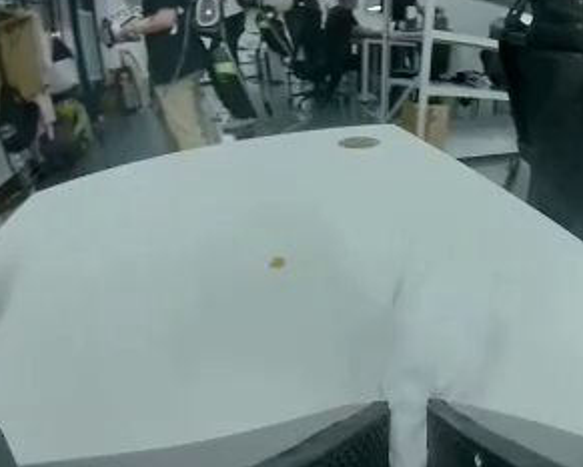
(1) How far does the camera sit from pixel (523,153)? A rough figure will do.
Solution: It's about 27 inches away.
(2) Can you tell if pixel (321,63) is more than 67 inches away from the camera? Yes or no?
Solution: yes
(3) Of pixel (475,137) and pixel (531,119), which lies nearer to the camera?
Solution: Pixel (531,119) is nearer the lens.
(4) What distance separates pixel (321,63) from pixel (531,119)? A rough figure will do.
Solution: They're about 123 inches apart.
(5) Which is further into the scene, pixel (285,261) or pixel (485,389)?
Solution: Pixel (285,261), I'd say.
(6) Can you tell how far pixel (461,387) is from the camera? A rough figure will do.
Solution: Roughly 4 inches from the viewpoint.
